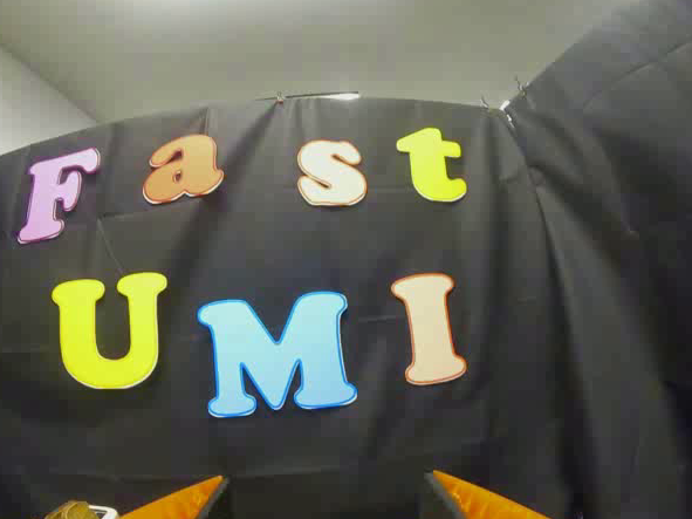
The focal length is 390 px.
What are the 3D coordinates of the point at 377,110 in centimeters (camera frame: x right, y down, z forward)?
(12.1, -63.1, 130.8)

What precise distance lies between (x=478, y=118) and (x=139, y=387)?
155.0 centimetres

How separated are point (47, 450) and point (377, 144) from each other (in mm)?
1463

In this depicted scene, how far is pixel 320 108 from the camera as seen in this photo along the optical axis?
1.272 metres

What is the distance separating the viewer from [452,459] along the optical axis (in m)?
0.802

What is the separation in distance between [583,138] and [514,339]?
0.755 m

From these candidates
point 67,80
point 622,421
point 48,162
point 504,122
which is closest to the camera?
point 622,421

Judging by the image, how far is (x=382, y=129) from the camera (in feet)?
4.134

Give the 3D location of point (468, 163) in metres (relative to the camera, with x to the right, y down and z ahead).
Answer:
(0.421, -0.387, 1.230)

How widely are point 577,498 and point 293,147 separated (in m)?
1.453

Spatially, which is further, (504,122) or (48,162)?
(504,122)

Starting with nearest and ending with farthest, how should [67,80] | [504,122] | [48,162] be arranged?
[48,162], [504,122], [67,80]

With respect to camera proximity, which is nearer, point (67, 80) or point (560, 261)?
point (560, 261)

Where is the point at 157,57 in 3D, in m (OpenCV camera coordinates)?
(-1.290, -1.740, 2.130)

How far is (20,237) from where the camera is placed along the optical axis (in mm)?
832

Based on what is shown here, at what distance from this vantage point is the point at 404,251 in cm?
104.3

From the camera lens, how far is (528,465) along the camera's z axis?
2.582 feet

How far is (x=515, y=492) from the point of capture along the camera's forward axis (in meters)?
0.753

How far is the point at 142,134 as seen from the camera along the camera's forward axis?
1.073 m

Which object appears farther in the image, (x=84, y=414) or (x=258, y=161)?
(x=258, y=161)

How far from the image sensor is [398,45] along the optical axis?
2426 millimetres

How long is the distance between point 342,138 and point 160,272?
741 mm

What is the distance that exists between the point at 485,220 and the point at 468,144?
0.379m
